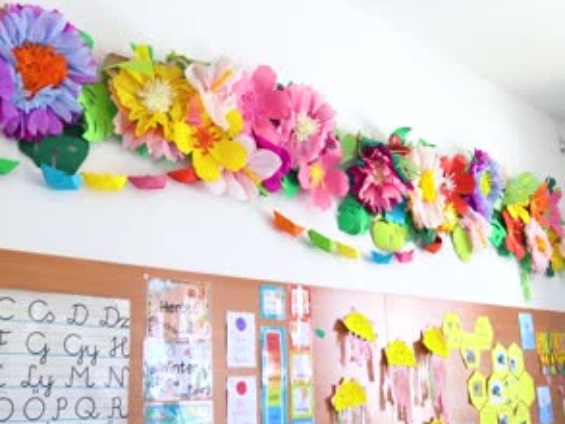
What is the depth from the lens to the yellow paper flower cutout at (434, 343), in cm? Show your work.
Edges: (435, 326), (435, 355)
Physical span across the view ≈ 8.6 cm
Span in the image = 355 - 326 = 29 px
Focal length ≈ 680 px
Distance from the camera = focal length · physical span / span in the image = 680 · 8.6 / 29 = 201.7 cm
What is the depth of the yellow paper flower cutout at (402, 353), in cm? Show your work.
Edges: (384, 353), (415, 353)
Physical span across the view ≈ 8.7 cm
Span in the image = 415 - 384 = 31 px
Distance from the camera = focal length · physical span / span in the image = 680 · 8.7 / 31 = 190.8 cm
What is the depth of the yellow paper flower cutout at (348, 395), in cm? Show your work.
Edges: (329, 398), (367, 398)
Physical span across the view ≈ 9.5 cm
Span in the image = 367 - 329 = 38 px
Distance from the camera = focal length · physical span / span in the image = 680 · 9.5 / 38 = 170.0 cm
